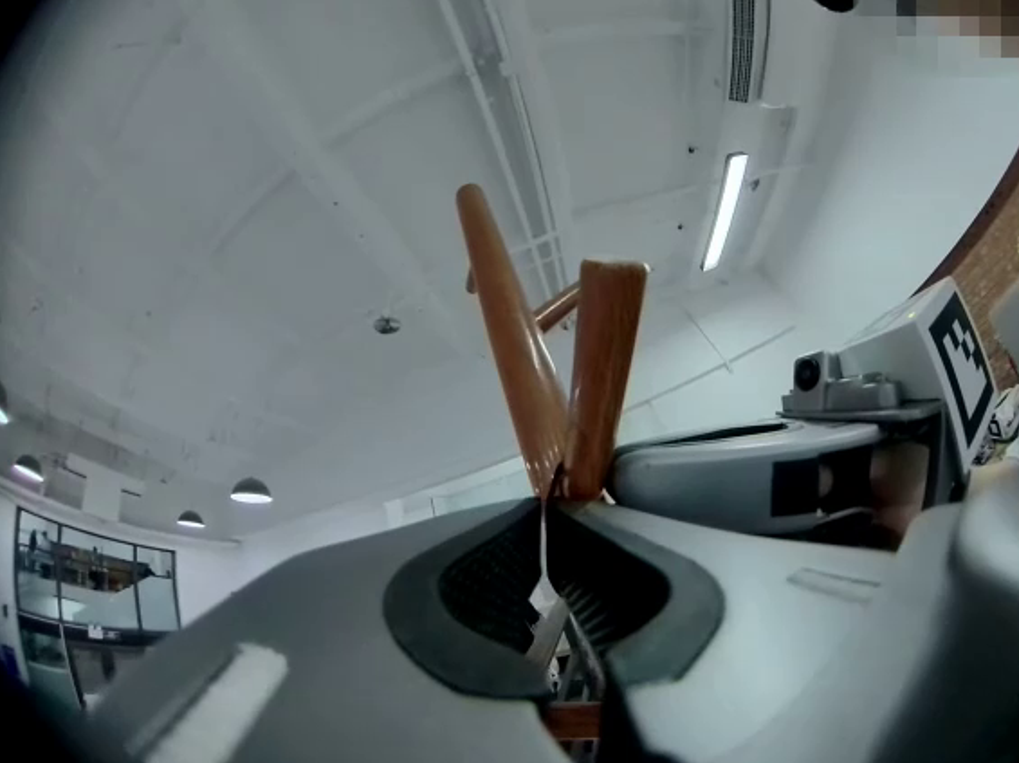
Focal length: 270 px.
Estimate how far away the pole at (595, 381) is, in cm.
10.5
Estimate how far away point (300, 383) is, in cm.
265.4
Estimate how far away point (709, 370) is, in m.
2.902
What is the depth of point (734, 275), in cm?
334.1
